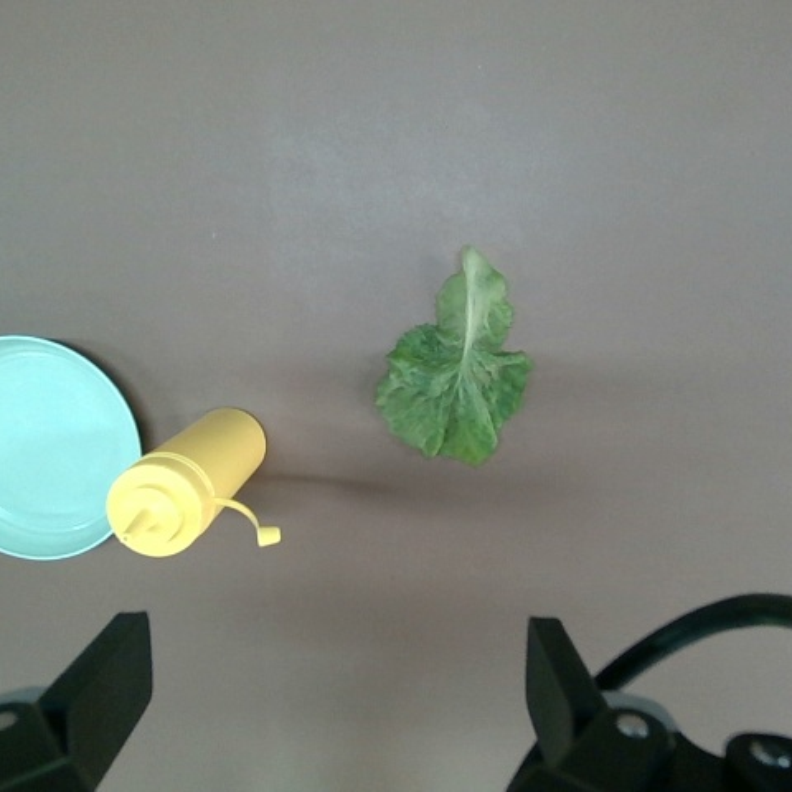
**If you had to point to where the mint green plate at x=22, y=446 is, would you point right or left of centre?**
left

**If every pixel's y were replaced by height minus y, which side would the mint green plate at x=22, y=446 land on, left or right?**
left

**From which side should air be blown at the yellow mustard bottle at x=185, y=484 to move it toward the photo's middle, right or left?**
left

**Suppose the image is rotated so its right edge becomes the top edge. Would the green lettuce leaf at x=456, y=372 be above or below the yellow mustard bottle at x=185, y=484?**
above

